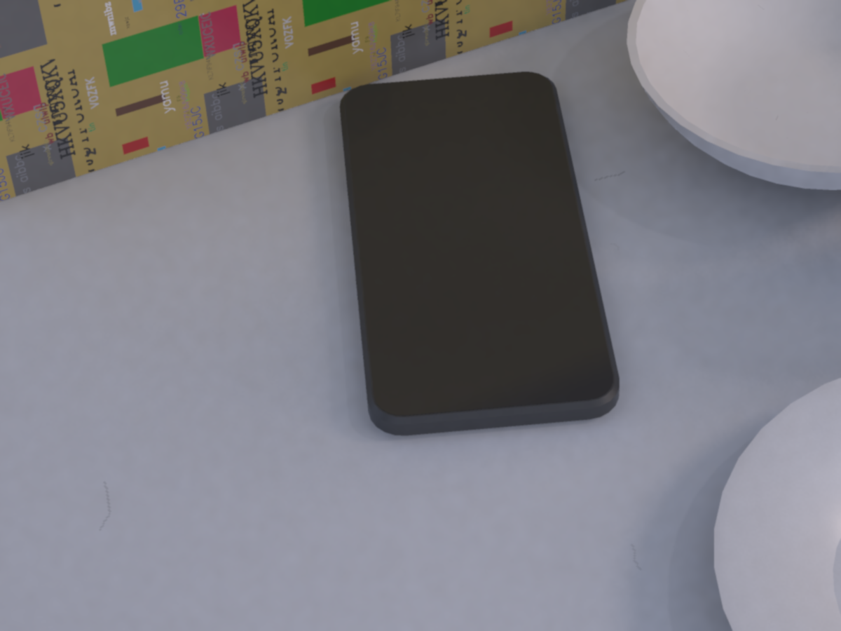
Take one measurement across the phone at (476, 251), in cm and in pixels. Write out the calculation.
True size: about 7.4 cm
Edge pixels: (354, 263), (590, 241)
Size in the image = sqrt((590 - 354)^2 + (263 - 241)^2) = 237 px
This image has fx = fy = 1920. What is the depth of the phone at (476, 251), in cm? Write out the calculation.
Distance = focal length * true size / size in the image = 1920 * 7.4 / 237 = 59.9 cm
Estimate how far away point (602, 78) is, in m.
0.670
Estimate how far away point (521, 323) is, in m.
0.578
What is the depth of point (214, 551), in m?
0.533
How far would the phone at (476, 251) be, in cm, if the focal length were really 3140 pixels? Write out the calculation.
Distance = focal length * true size / size in the image = 3140 * 7.4 / 237 = 98.0 cm
